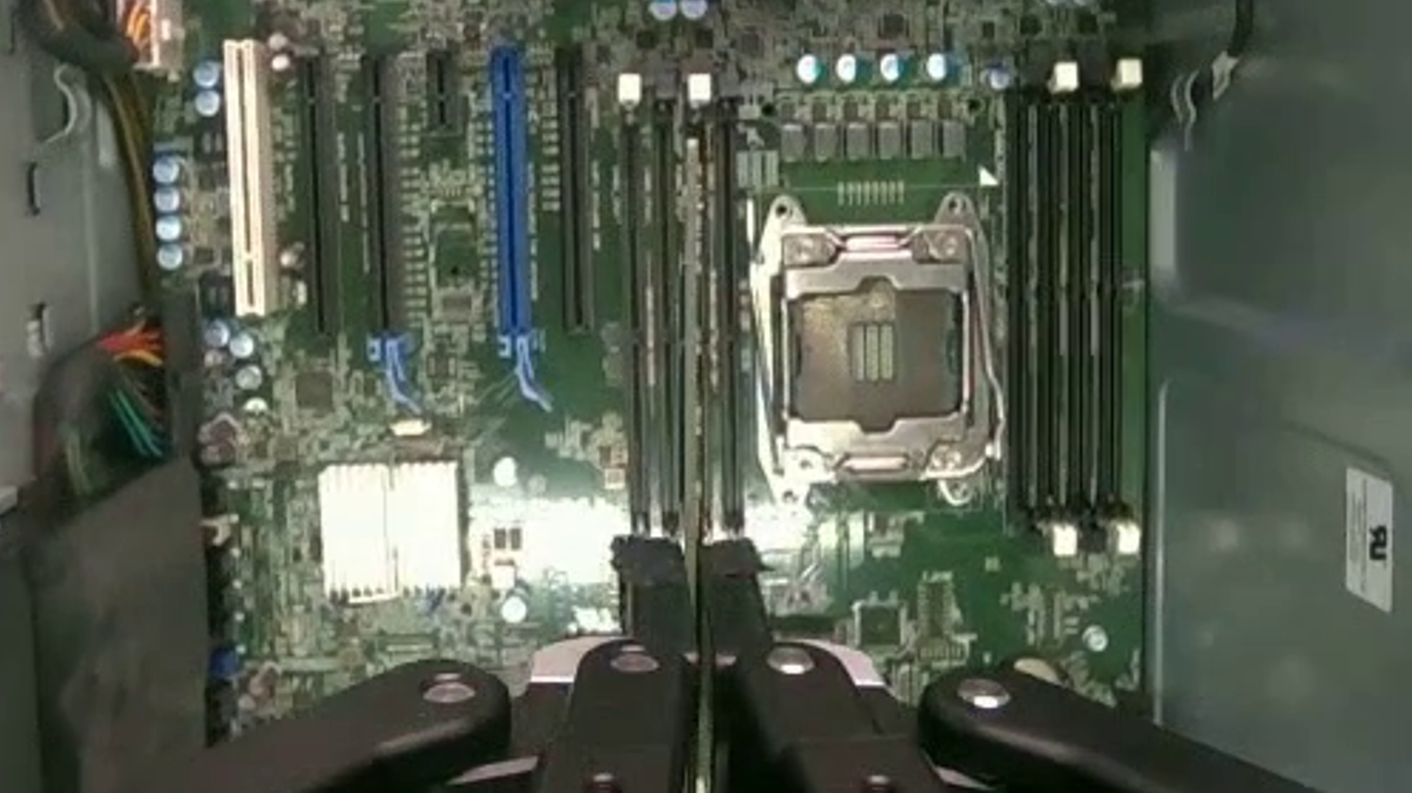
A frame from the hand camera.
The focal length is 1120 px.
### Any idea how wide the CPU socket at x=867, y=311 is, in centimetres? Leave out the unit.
7.6

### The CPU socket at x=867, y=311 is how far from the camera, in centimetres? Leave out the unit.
36.7

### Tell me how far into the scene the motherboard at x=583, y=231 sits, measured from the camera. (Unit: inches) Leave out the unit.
14.2

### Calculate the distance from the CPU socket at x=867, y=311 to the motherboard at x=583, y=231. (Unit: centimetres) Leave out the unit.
9.6

